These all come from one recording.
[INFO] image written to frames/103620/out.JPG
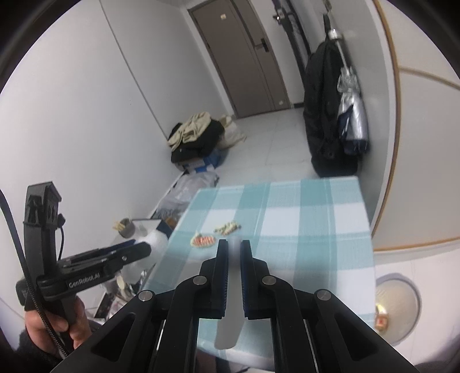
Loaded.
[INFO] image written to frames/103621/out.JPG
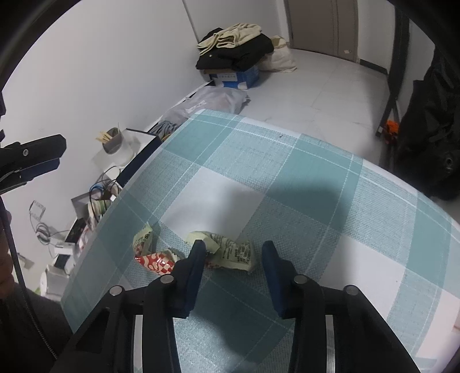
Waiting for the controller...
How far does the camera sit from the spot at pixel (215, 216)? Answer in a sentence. In camera coordinates, the spot at pixel (215, 216) has a depth of 14.8 cm.
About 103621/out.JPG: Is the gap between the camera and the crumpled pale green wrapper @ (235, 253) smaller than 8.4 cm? no
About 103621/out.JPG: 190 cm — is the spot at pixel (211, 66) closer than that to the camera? yes
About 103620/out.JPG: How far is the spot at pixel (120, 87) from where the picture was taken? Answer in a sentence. Relative to the camera, the spot at pixel (120, 87) sits at a depth of 89.0 cm.
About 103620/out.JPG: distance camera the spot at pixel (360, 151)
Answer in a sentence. The z-distance from the camera to the spot at pixel (360, 151) is 35.6 cm.
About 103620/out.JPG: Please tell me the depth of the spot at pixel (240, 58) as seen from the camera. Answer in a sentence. The spot at pixel (240, 58) has a depth from the camera of 181.0 cm.
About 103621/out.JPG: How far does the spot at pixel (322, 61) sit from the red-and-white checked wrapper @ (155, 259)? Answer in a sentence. distance from the red-and-white checked wrapper @ (155, 259) to the spot at pixel (322, 61) is roughly 198.1 cm
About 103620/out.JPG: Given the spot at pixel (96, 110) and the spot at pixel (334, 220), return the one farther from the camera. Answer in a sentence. As for the spot at pixel (96, 110) and the spot at pixel (334, 220), the farther away is the spot at pixel (96, 110).
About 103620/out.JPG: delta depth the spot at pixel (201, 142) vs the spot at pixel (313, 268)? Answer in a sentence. The distance from the camera to the spot at pixel (201, 142) exceeds that to the spot at pixel (313, 268) by 97.6 cm.
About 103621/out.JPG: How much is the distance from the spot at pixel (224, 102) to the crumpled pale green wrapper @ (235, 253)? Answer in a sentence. The distance of the spot at pixel (224, 102) from the crumpled pale green wrapper @ (235, 253) is about 85.4 cm.
